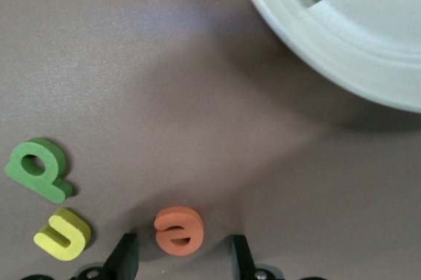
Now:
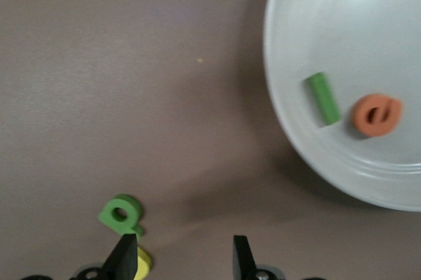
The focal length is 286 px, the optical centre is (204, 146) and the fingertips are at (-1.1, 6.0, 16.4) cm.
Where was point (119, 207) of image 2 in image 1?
[32, 154]
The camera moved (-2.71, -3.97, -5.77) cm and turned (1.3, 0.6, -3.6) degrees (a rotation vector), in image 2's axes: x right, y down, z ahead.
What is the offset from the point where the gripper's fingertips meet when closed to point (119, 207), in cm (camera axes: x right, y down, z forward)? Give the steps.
Same point in image 1: (32, 154)
Lens distortion: small
With the camera's turn undone = (32, 154) rotated by (-1.3, -0.6, 3.6) degrees = (27, 150)
Disparity in x = 27 − 119 = -92 px
Pixels from centre = 27 − 204 = -177 px
Depth = (focal length × move right − pixels from centre × move ahead) / disparity = (286 × (-2.71) − (-177) × (-5.77)) / (-92) = (-775.06 − 1021.29) / (-92) = -1796.35 / (-92) = 19.5 cm
Right of the camera = (x − centre x) × depth / focal length = (119 − 204) × 19.5 / 286 = -5.8 cm
Down from the camera = (y − centre y) × depth / focal length = (207 − 146) × 19.5 / 286 = 4.2 cm
Offset = (right, down, depth) − fingertips = (-5.8, 4.2, 19.5) − (-1.1, 6.0, 16.4) = (-4.7, -1.8, 3.1) cm
Between the fingers? no
